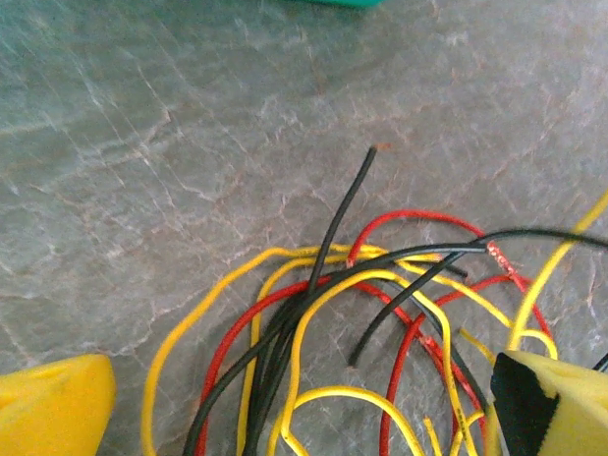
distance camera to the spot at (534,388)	7.8 cm
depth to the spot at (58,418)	7.4 cm
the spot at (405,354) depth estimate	16.5 cm
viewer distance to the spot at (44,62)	13.7 cm
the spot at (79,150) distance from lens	13.3 cm
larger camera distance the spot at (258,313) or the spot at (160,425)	the spot at (258,313)
